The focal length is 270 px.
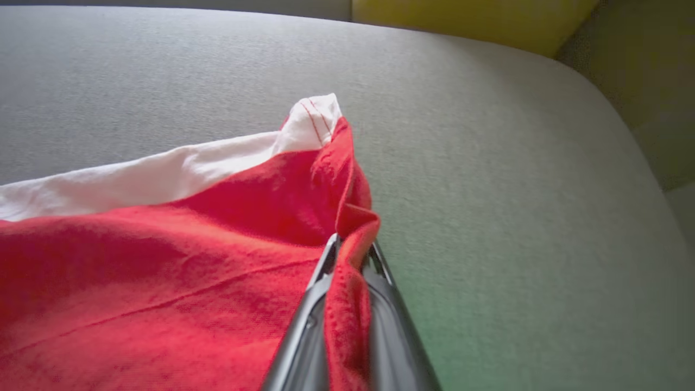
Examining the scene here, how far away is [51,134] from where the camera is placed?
0.180m

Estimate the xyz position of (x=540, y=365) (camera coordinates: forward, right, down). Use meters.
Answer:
(0.143, 0.106, 0.081)

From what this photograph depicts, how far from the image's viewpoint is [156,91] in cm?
20.7

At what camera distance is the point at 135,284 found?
13.4cm

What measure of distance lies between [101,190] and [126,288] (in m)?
0.065

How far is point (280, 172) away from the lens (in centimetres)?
15.3

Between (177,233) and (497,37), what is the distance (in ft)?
1.341

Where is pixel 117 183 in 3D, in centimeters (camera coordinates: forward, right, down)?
(15.6, -13.8, -2.0)

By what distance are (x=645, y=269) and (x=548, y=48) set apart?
11.95 inches

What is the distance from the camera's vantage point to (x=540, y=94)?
0.253m

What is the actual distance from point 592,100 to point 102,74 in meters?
0.458

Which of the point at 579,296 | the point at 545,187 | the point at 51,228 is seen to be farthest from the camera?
the point at 545,187

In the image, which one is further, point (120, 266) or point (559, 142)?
point (559, 142)

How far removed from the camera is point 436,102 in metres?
0.230

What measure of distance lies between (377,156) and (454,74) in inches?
5.39

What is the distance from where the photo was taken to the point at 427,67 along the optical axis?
253mm

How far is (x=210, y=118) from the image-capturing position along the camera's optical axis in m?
0.196

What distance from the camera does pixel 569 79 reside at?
0.273m

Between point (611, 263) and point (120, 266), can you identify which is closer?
point (120, 266)

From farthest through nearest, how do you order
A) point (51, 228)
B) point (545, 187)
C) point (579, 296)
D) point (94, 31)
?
point (94, 31), point (545, 187), point (579, 296), point (51, 228)

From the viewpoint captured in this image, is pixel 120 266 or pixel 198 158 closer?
pixel 120 266

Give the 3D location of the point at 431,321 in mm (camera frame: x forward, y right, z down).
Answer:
(147, 46, 57)

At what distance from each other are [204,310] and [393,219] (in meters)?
0.117
